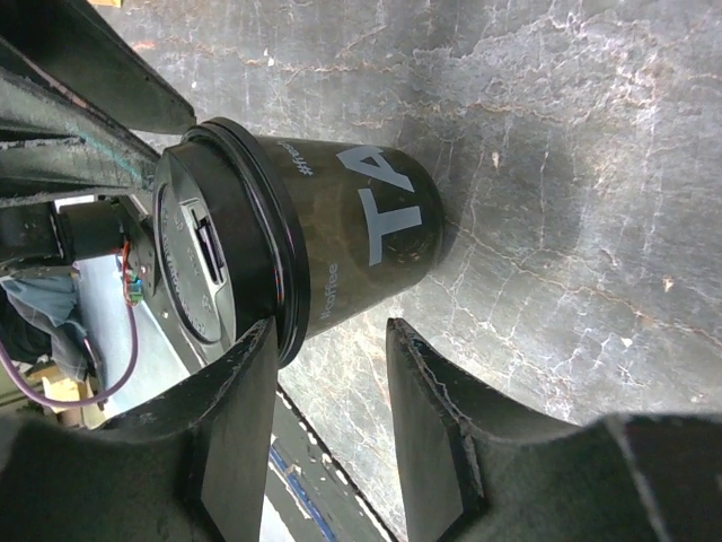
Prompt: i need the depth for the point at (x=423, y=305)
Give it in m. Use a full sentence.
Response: The point at (x=423, y=305) is at a depth of 0.235 metres.

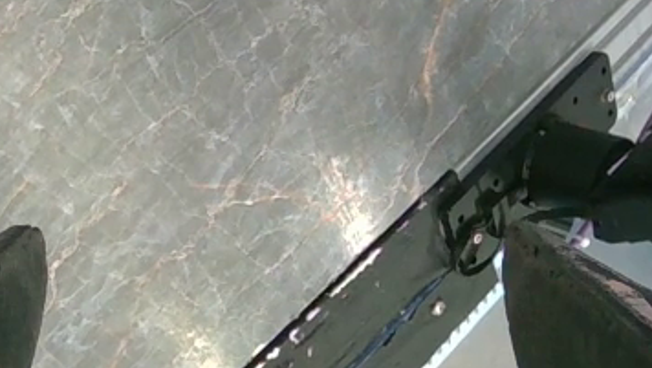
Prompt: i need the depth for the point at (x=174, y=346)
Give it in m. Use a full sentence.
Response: The point at (x=174, y=346) is at a depth of 0.416 metres.

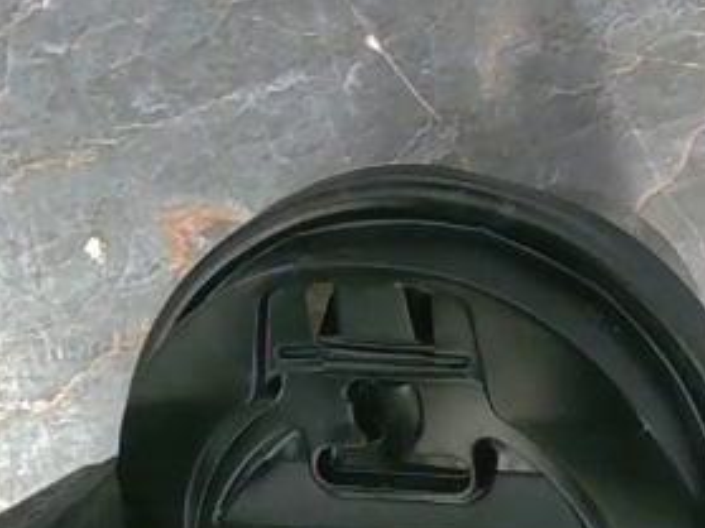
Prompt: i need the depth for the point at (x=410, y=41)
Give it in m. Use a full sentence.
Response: The point at (x=410, y=41) is at a depth of 0.233 metres.

